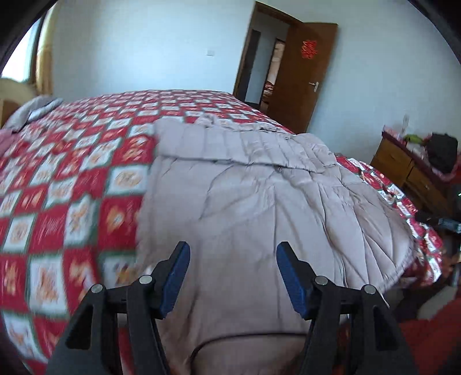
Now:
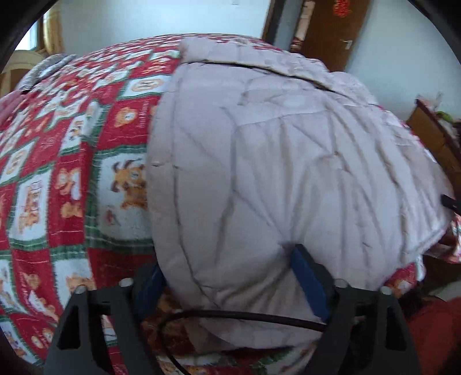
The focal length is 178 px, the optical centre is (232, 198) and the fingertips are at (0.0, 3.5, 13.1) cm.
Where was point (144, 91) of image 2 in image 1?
[127, 187]
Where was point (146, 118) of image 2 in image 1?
[132, 225]
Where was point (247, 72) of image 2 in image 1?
[210, 169]
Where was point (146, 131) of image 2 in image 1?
[134, 242]
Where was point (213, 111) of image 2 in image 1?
[180, 228]
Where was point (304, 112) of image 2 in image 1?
[254, 215]
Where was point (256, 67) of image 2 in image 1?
[219, 160]
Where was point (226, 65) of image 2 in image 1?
[194, 162]
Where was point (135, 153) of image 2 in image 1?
[128, 258]
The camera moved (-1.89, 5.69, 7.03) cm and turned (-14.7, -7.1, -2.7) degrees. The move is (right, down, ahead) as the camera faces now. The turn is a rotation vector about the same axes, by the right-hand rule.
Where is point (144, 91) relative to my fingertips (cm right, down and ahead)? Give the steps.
Match in image 1: (127, 187)
Lens distortion: too large to triangulate
Depth by eye: about 17.9 cm
Right of the camera: about -11.5 cm
Down from the camera: about -13.9 cm
From the fingertips = (right, down, depth) - fingertips = (-11.5, -13.9, 17.9) - (0.0, 3.5, 13.1) = (-11.5, -17.4, 4.8) cm
Would the fingertips close on that exact spot? no
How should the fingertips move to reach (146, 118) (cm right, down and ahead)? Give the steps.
Match in image 1: (132, 225)
Lens distortion: too large to triangulate
Depth by eye: about 15.7 cm
Right of the camera: about -9.1 cm
Down from the camera: about -8.4 cm
From the fingertips = (right, down, depth) - fingertips = (-9.1, -8.4, 15.7) - (0.0, 3.5, 13.1) = (-9.1, -11.9, 2.6) cm
Would the fingertips close on that exact spot? no
